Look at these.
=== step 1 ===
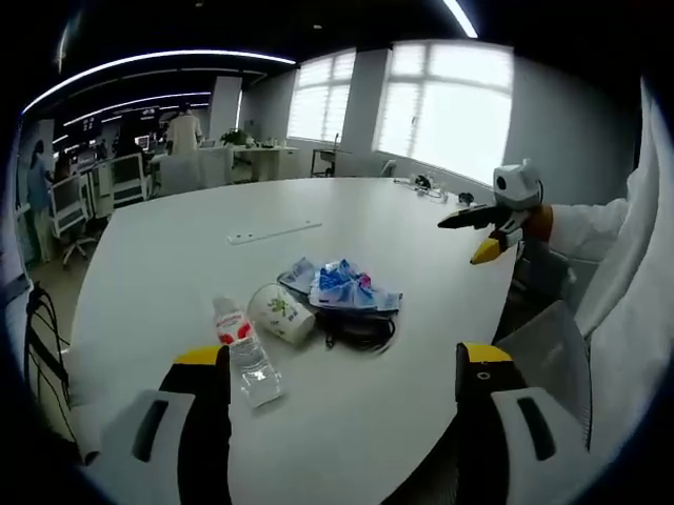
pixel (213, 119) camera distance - 419.0 centimetres
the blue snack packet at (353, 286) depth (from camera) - 32.0 centimetres
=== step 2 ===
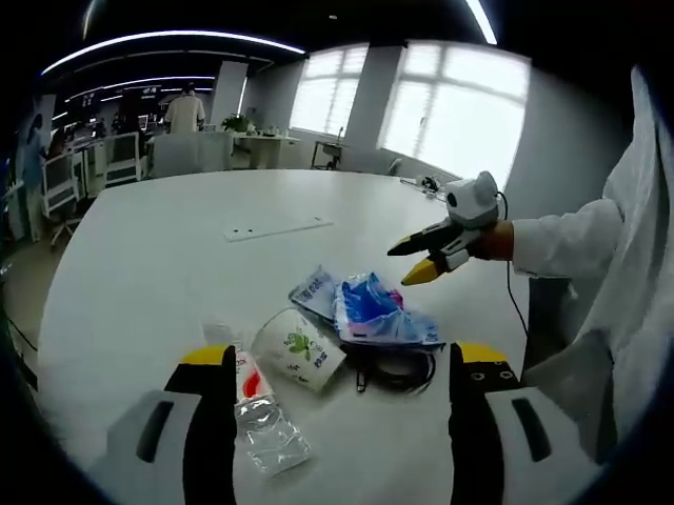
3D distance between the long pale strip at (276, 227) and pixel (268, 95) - 592.5 centimetres
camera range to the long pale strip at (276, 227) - 50.7 centimetres
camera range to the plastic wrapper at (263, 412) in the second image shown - 13.8 centimetres
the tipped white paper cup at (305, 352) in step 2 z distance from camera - 19.2 centimetres
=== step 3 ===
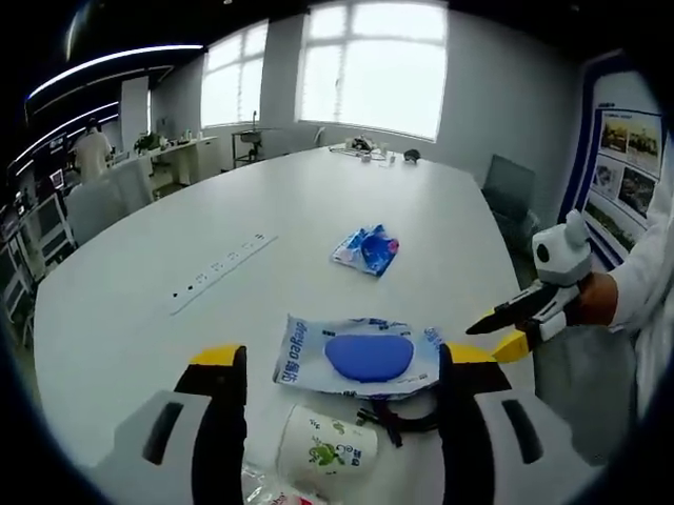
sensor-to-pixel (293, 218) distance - 56.4 centimetres
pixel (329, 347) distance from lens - 25.7 centimetres
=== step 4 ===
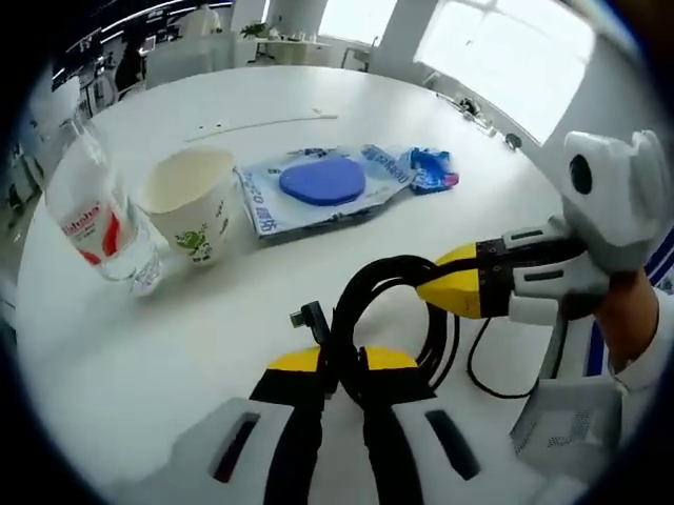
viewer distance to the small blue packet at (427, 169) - 34.2 centimetres
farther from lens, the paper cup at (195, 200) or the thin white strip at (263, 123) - the thin white strip
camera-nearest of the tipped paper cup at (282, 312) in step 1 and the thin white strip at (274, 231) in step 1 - the tipped paper cup
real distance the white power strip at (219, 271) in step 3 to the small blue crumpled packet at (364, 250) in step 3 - 28.0 centimetres
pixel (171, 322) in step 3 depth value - 25.7 centimetres
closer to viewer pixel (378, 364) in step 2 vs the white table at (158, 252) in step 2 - pixel (378, 364) in step 2
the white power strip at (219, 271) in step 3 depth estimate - 36.9 centimetres
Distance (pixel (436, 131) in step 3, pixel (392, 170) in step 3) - 122.6 centimetres
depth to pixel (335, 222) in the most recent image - 23.2 centimetres
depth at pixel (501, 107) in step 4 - 142.0 centimetres
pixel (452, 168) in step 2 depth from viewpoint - 219.9 centimetres
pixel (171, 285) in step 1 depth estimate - 34.1 centimetres
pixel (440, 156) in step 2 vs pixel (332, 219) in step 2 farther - pixel (440, 156) in step 2
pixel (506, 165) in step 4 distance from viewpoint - 62.4 centimetres
